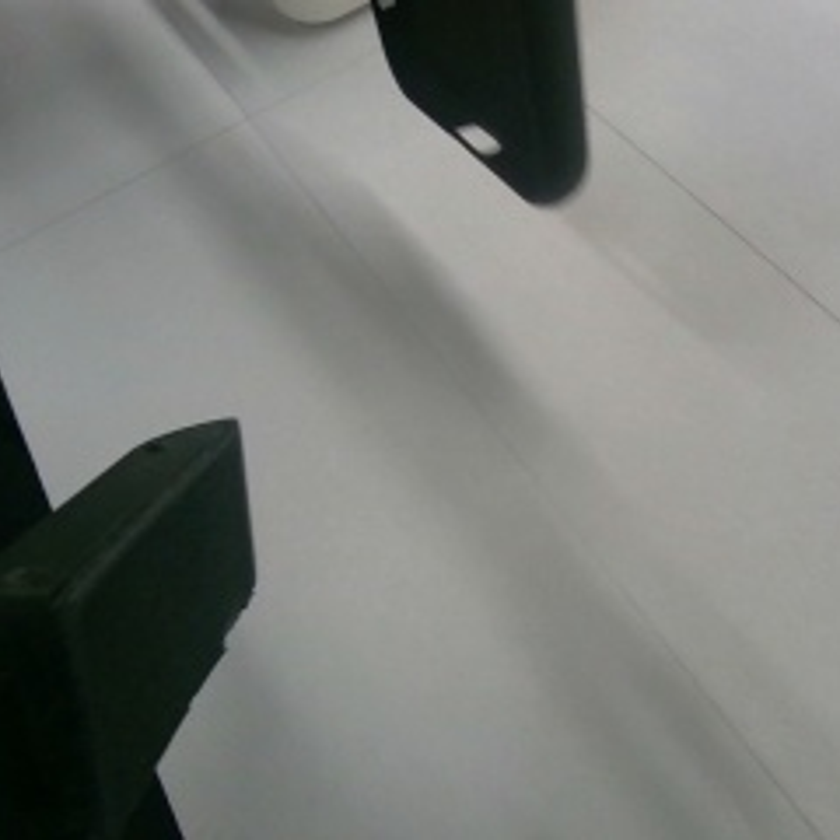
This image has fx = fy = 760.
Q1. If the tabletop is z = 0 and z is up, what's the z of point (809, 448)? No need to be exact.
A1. 0 in

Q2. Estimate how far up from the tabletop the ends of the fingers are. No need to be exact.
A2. 3 in

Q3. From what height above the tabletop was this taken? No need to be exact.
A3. 7 in

